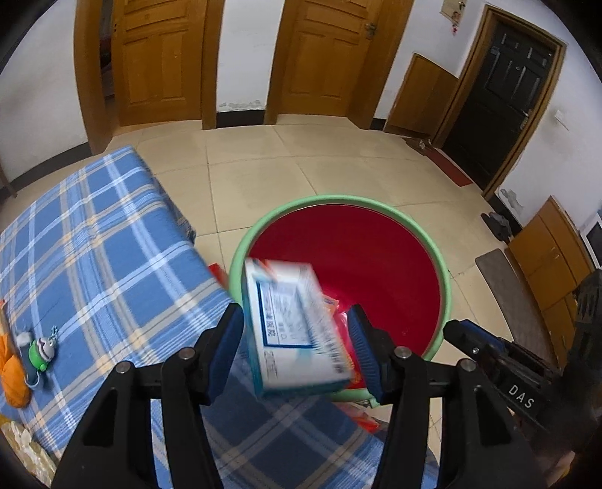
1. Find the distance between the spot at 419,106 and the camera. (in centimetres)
around 171.1 cm
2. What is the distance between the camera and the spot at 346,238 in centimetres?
around 33.4 cm
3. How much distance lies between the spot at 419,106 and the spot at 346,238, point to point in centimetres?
around 224.3 cm
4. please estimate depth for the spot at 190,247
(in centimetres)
around 18.0 cm
